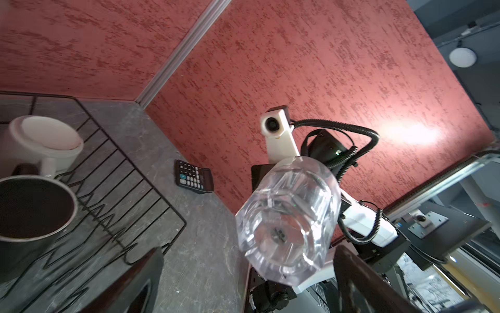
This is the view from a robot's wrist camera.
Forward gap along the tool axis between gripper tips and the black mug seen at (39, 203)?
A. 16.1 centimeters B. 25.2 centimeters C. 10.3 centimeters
C.

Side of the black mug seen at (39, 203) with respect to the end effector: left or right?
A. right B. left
B.

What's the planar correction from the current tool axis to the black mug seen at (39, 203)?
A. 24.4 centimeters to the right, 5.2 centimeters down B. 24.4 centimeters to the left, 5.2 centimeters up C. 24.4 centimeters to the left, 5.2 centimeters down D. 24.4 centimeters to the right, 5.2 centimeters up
C.

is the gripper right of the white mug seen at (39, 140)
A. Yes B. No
A.

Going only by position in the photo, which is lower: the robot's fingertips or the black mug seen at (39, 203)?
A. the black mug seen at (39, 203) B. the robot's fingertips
B.

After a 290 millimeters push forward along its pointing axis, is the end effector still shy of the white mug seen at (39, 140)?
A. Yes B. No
B.

